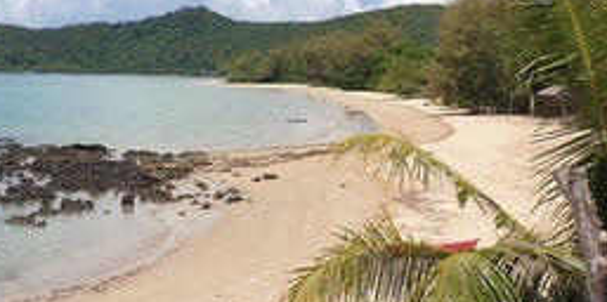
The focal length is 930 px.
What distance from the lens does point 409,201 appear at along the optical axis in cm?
2754

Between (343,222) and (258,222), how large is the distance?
240 centimetres

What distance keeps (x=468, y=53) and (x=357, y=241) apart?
5985 cm

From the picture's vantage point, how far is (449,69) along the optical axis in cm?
6740

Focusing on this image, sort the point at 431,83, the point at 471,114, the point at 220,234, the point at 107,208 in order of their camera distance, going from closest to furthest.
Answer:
the point at 220,234 < the point at 107,208 < the point at 471,114 < the point at 431,83

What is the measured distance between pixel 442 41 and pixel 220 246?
45692mm

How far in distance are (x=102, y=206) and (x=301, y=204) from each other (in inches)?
258

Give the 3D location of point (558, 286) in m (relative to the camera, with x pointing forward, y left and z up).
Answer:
(5.66, -1.52, -0.81)

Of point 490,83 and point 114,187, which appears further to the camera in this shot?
point 490,83

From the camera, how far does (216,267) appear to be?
20.4m

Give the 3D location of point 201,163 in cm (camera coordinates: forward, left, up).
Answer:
(4205, 458, -57)

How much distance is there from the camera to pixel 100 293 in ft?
60.5

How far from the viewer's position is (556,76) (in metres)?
5.64

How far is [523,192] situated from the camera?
2681 cm

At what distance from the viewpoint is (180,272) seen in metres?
20.2

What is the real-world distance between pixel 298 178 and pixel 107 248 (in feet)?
43.4

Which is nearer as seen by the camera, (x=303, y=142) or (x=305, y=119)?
(x=303, y=142)

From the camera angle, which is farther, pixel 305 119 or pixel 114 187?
pixel 305 119

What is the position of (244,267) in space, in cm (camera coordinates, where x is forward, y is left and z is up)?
(2029, 128, -251)

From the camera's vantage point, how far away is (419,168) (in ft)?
20.5

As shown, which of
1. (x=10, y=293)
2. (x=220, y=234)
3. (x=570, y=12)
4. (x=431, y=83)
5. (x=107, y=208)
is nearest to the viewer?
(x=570, y=12)

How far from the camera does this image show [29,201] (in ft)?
101

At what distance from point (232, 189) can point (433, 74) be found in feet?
146
